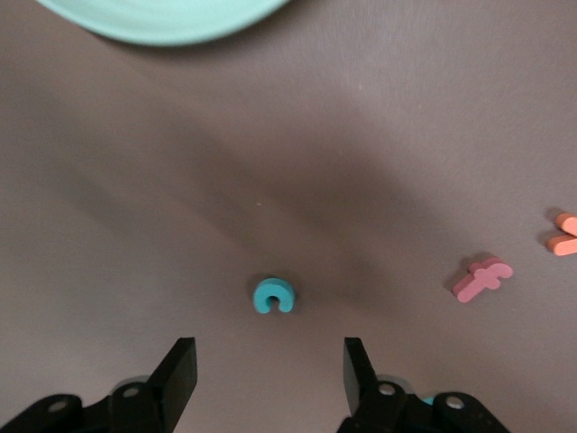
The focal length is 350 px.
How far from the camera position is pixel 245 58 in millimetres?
174

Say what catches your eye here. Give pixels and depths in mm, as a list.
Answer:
- red f-shaped letter [482, 279]: 197 mm

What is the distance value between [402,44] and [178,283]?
0.617 ft

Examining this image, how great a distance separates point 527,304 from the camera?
0.21 meters

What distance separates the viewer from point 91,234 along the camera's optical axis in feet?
0.72

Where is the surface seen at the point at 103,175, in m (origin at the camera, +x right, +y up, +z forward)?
(-0.111, 0.027, 0.205)

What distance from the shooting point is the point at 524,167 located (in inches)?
7.06

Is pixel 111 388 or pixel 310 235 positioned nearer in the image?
pixel 310 235

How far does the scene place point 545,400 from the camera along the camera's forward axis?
0.23 meters

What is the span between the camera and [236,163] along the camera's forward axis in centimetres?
19.4

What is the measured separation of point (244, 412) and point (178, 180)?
0.18 metres

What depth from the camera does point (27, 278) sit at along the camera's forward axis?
237mm

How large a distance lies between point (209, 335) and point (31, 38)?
0.653 ft

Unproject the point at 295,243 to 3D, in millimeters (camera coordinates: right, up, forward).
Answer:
(2, -13, 208)

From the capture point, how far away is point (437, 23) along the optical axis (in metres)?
0.16

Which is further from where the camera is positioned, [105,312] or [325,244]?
[105,312]

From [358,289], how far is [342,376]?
0.07 metres

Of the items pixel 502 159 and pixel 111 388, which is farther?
pixel 111 388
